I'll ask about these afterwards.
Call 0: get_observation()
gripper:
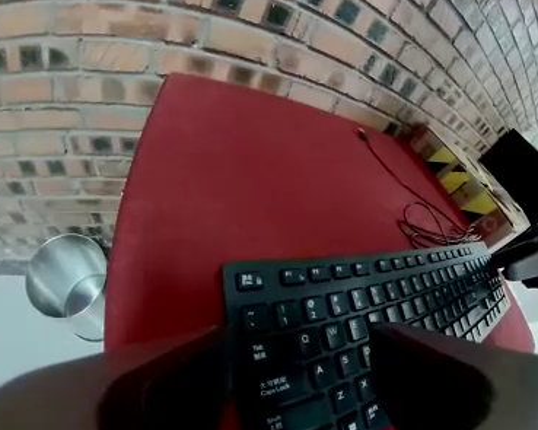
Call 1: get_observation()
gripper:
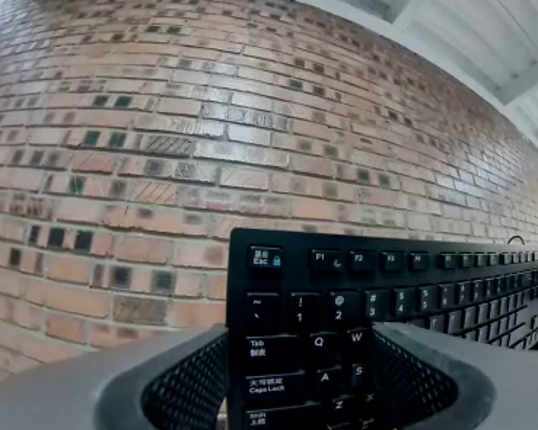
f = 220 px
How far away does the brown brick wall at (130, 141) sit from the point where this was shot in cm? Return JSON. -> {"value_cm": 48.8}
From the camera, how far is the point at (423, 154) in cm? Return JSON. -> {"value_cm": 68.4}
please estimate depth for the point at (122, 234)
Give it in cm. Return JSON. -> {"value_cm": 42.9}
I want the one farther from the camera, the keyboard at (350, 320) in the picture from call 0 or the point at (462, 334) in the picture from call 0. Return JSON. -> {"value": "point at (462, 334) in the picture from call 0"}
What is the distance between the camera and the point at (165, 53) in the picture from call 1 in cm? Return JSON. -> {"value_cm": 58.9}
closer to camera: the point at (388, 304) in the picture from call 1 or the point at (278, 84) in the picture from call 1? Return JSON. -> {"value": "point at (388, 304) in the picture from call 1"}
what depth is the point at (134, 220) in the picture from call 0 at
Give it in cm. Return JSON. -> {"value_cm": 15.4}
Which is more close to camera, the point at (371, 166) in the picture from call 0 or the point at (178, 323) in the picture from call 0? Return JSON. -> {"value": "point at (178, 323) in the picture from call 0"}
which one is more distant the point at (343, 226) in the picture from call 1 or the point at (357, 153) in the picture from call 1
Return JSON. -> {"value": "point at (357, 153) in the picture from call 1"}
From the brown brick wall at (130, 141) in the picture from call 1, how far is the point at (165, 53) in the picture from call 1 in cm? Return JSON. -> {"value_cm": 34.5}
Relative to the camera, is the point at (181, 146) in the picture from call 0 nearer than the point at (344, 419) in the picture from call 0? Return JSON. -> {"value": false}
